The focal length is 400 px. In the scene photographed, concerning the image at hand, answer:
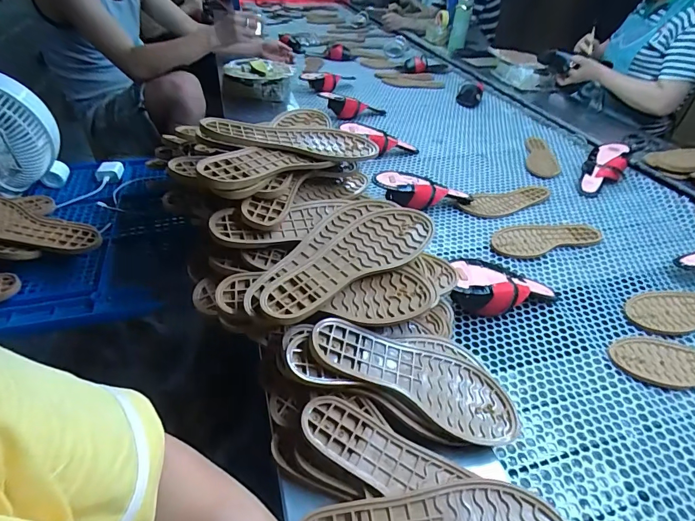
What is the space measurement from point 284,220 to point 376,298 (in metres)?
0.158

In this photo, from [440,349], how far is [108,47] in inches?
48.73

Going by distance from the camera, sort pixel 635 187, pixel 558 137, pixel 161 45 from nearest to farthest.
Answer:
1. pixel 635 187
2. pixel 161 45
3. pixel 558 137

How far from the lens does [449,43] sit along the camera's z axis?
1.709 metres

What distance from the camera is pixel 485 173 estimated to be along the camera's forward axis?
1026 millimetres

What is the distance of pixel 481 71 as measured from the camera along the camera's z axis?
5.344ft

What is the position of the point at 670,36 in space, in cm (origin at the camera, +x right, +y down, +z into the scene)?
(92.4, -64.2, 114.0)

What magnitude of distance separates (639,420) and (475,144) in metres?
0.844

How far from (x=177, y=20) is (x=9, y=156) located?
873mm

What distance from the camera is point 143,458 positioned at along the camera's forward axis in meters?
0.267

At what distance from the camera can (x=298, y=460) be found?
411 mm

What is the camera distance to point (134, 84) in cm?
114.6

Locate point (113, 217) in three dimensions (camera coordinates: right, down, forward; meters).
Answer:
(-0.429, -0.079, 0.730)

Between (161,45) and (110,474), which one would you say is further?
(161,45)

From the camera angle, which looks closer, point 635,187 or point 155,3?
point 635,187

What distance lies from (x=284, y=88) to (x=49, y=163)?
713mm

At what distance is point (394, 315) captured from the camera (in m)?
0.467

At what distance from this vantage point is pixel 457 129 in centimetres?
120.3

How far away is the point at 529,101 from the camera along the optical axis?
4.626 ft

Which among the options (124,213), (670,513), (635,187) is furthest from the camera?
(635,187)

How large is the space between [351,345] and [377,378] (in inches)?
1.79

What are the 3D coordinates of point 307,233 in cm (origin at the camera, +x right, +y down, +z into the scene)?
(-5.2, -3.5, 52.4)

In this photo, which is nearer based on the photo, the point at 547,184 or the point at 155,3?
the point at 547,184
